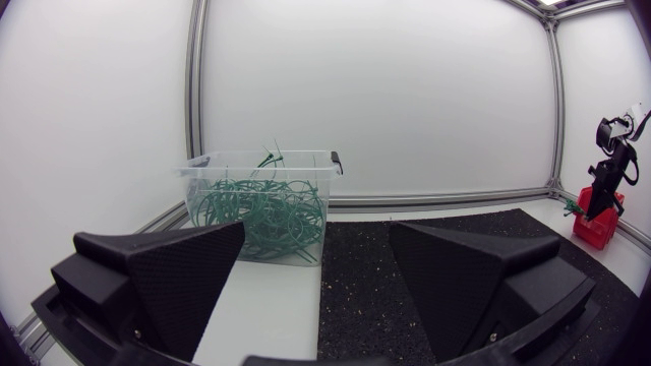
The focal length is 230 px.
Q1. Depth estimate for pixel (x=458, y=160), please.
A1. 23.9 in.

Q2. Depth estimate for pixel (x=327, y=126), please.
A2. 23.9 in.

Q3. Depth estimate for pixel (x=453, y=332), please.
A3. 2.0 in.

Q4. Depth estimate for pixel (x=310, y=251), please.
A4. 14.3 in.

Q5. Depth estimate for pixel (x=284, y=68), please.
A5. 22.8 in.

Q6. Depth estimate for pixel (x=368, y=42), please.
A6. 21.7 in.

